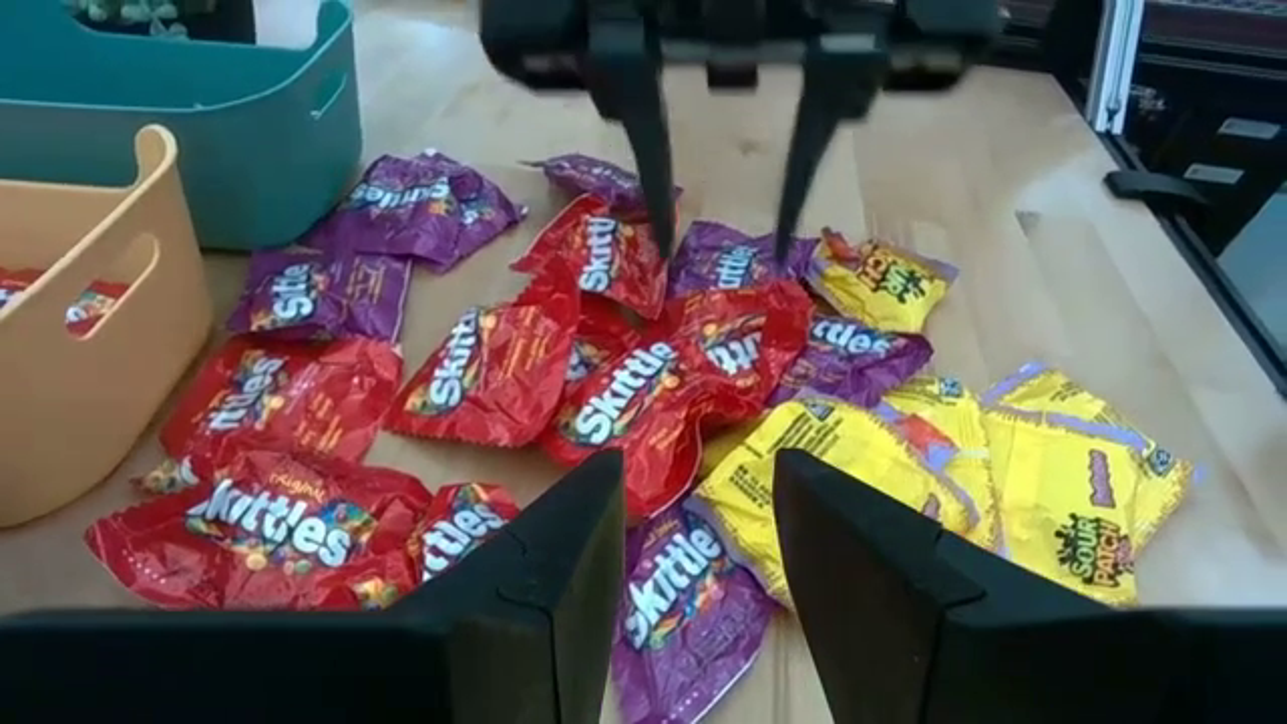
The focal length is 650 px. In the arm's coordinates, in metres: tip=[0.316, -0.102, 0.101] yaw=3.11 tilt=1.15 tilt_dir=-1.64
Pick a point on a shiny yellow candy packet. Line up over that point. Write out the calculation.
Shiny yellow candy packet: at (1038, 391)
Where the gripper would land: (653, 693)
Error right in the picture ~ 0.159 m
Error up in the picture ~ 0.122 m
Picture right, in the arm's axes = (cos(yaw), sin(yaw)) = (cos(3.11), sin(3.11)) = (-1.000, 0.032)
Picture up, in the arm's axes = (-sin(yaw), cos(yaw)) = (-0.032, -1.000)
Move = error right * picture right + error up * picture up = 0.159 * (-1.000, 0.032) + 0.122 * (-0.032, -1.000) = (-0.163, -0.117) m
Goal = tip + move = (0.316, -0.102) + (-0.163, -0.117) = (0.153, -0.219) m
Length of the move = sqrt((-0.163)**2 + (-0.117)**2) = 0.201 m
Lined up to begin with (within 0.02 m)? 0.201 >= 0.02, so no
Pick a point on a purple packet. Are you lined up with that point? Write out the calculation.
Purple packet: at (694, 614)
Where the gripper would land: (653, 693)
Error right in the picture ~ 0.011 m
Error up in the picture ~ 0.022 m
Picture right, in the arm's axes = (cos(yaw), sin(yaw)) = (cos(3.11), sin(3.11)) = (-1.000, 0.032)
Picture up, in the arm's axes = (-sin(yaw), cos(yaw)) = (-0.032, -1.000)
Move = error right * picture right + error up * picture up = 0.011 * (-1.000, 0.032) + 0.022 * (-0.032, -1.000) = (-0.012, -0.022) m
Goal = tip + move = (0.316, -0.102) + (-0.012, -0.022) = (0.304, -0.124) m
Length of the move = sqrt((-0.012)**2 + (-0.022)**2) = 0.025 m
Lined up (within 0.02 m)? 0.025 >= 0.02, so no
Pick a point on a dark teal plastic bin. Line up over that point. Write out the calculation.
Dark teal plastic bin: at (252, 103)
Where the gripper would land: (653, 693)
Error right in the picture ~ -0.169 m
Error up in the picture ~ 0.196 m
Picture right, in the arm's axes = (cos(yaw), sin(yaw)) = (cos(3.11), sin(3.11)) = (-1.000, 0.032)
Picture up, in the arm's axes = (-sin(yaw), cos(yaw)) = (-0.032, -1.000)
Move = error right * picture right + error up * picture up = -0.169 * (-1.000, 0.032) + 0.196 * (-0.032, -1.000) = (0.163, -0.201) m
Goal = tip + move = (0.316, -0.102) + (0.163, -0.201) = (0.479, -0.303) m
Length of the move = sqrt(0.163**2 + (-0.201)**2) = 0.259 m
Lined up to begin with (within 0.02 m)? 0.259 >= 0.02, so no
